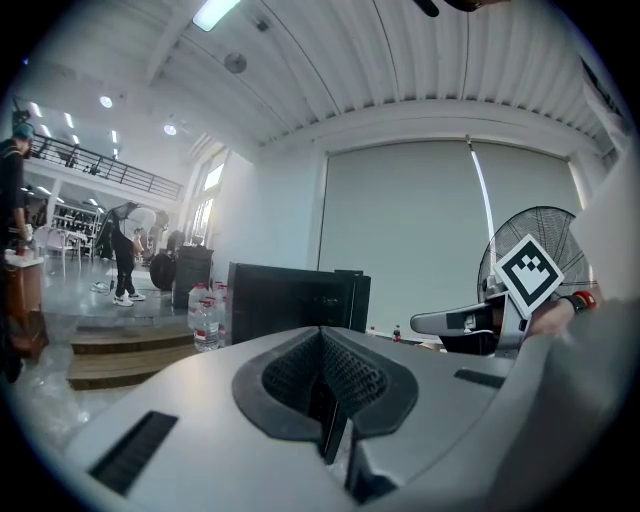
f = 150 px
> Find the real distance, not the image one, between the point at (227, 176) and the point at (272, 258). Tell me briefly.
Approximately 2.60 metres.
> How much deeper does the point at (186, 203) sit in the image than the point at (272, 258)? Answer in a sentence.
That's about 2.71 metres.
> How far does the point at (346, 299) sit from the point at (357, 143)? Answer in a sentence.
My estimate is 2.17 metres.
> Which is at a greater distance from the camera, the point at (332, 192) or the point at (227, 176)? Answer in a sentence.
It would be the point at (227, 176).
